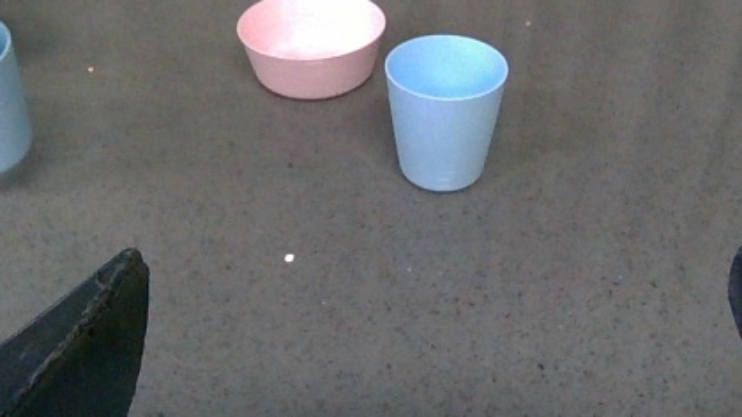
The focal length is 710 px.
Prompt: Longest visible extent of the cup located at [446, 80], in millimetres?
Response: About 105 mm.

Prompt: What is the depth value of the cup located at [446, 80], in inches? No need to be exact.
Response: About 19 in.

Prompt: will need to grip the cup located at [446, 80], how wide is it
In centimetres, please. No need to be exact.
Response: About 6 cm.

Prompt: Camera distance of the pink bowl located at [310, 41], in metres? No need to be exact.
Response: About 0.63 m.

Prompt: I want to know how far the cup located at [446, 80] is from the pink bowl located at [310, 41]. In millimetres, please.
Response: About 185 mm.

